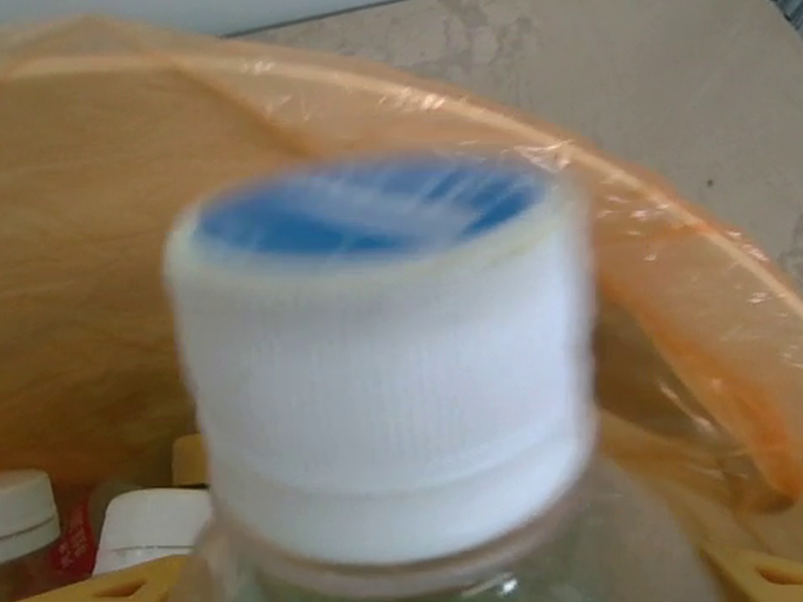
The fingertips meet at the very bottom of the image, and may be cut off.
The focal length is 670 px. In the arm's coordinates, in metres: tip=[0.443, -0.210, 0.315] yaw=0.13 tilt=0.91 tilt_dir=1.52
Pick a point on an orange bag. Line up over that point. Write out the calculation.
Orange bag: at (752, 342)
Spot straight below the gripper: (444, 577)
Gap right in the image ~ 0.067 m
Gap up in the image ~ 0.048 m
Image right, in the arm's axes = (cos(yaw), sin(yaw)) = (cos(0.13), sin(0.13)) = (0.992, 0.130)
Image up, in the arm's axes = (-sin(yaw), cos(yaw)) = (-0.130, 0.992)
Move = gap right * image right + gap up * image up = 0.067 * (0.992, 0.130) + 0.048 * (-0.130, 0.992) = (0.060, 0.056) m
Goal = tip + move = (0.443, -0.210) + (0.060, 0.056) = (0.503, -0.154) m
Length of the move = sqrt(0.060**2 + 0.056**2) = 0.082 m
Lined up before moving (within 0.02 m)? 0.082 >= 0.02, so no
